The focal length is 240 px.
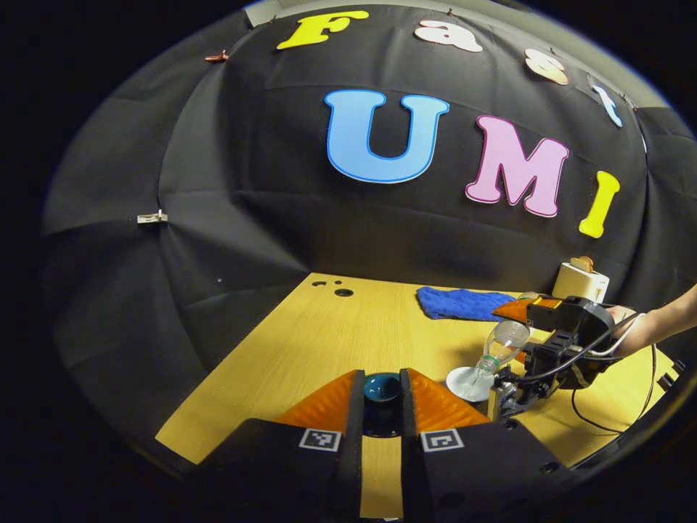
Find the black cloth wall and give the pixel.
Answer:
(239, 181)

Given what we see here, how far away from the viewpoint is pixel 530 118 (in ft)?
1.343

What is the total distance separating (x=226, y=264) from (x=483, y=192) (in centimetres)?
82.1

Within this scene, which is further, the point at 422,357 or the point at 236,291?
the point at 236,291

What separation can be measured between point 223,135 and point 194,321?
0.643 metres

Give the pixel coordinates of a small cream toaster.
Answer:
(580, 282)

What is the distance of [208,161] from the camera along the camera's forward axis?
1.770 ft

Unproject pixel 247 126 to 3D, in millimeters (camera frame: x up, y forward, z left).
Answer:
(457, 534, 320)

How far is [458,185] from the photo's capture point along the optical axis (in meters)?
0.560

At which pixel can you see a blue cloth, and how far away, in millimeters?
[460,301], 575 millimeters

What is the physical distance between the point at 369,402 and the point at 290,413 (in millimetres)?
45

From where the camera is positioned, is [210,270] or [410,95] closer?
[410,95]

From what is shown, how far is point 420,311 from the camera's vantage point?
1.878ft

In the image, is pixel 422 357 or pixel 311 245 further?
pixel 311 245

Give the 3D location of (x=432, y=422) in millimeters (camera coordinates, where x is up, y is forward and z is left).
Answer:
(-79, 71, -33)

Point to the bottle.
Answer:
(504,341)

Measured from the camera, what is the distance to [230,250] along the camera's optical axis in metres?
0.663

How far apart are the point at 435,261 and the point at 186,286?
0.775 metres

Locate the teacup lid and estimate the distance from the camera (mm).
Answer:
(382, 388), 115 mm

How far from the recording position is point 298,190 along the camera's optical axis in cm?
62.8

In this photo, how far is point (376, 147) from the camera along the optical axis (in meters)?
0.540

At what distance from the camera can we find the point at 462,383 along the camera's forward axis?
0.860 ft
